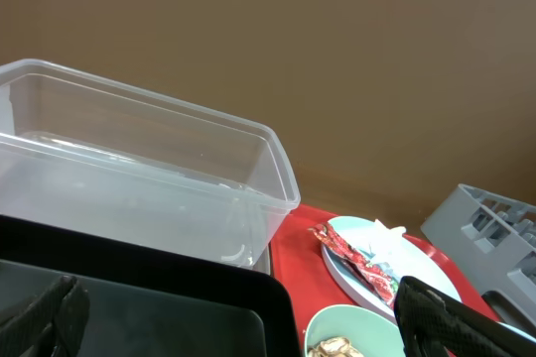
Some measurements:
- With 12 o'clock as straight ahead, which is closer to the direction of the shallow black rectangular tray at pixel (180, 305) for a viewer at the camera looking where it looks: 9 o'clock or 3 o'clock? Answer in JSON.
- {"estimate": "9 o'clock"}
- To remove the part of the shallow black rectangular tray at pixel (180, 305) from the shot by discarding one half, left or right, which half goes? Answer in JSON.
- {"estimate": "left"}
